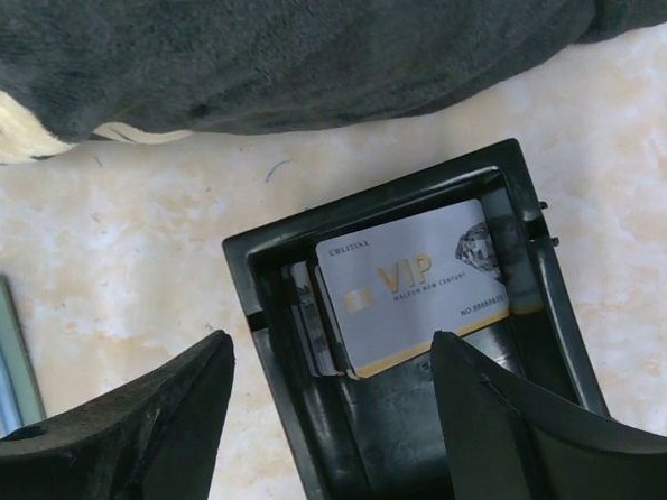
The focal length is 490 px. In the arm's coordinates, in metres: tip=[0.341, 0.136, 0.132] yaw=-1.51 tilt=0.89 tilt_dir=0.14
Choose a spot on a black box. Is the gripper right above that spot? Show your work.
Black box: pixel (361, 425)
Going straight down, the gripper lands at: (347, 324)
Offset right in the picture ≈ 0.002 m
Offset up in the picture ≈ -0.061 m
Picture right, in the arm's axes = (cos(yaw), sin(yaw)) = (cos(-1.51), sin(-1.51)) = (0.061, -0.998)
Picture up, in the arm's axes = (-sin(yaw), cos(yaw)) = (0.998, 0.061)
Move = offset right × picture right + offset up × picture up = 0.002 × (0.061, -0.998) + (-0.061) × (0.998, 0.061) = (-0.061, -0.006) m
Target = tip + move = (0.341, 0.136) + (-0.061, -0.006) = (0.280, 0.130) m
Distance to move = √((-0.061)² + (-0.006)²) = 0.061 m
Lined up (within 0.02 m)? 0.061 ≥ 0.02, so no
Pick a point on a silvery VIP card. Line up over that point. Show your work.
Silvery VIP card: pixel (410, 269)
Going straight down, the gripper lands at: (347, 324)
Offset right in the picture ≈ 0.026 m
Offset up in the picture ≈ 0.022 m
Picture right, in the arm's axes = (cos(yaw), sin(yaw)) = (cos(-1.51), sin(-1.51)) = (0.061, -0.998)
Picture up, in the arm's axes = (-sin(yaw), cos(yaw)) = (0.998, 0.061)
Move = offset right × picture right + offset up × picture up = 0.026 × (0.061, -0.998) + 0.022 × (0.998, 0.061) = (0.024, -0.025) m
Target = tip + move = (0.341, 0.136) + (0.024, -0.025) = (0.365, 0.111) m
Distance to move = √(0.024² + (-0.025)²) = 0.035 m
Lined up to begin with (within 0.02 m)? 0.035 ≥ 0.02, so no
